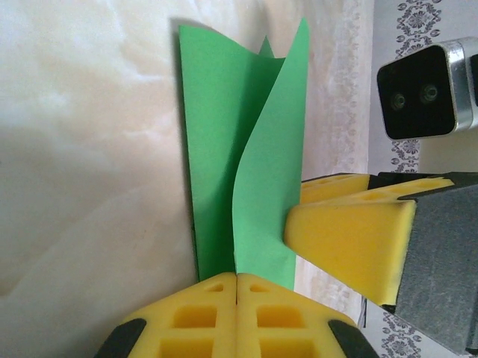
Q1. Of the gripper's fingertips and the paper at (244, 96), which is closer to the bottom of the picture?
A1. The gripper's fingertips.

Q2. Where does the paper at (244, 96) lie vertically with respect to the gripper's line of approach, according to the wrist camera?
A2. Up: 5.3 centimeters.

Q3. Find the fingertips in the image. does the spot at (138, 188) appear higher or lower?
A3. Higher.

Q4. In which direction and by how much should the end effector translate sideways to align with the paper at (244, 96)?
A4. Right: 0.3 centimeters.

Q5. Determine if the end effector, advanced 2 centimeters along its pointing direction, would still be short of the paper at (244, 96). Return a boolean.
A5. True

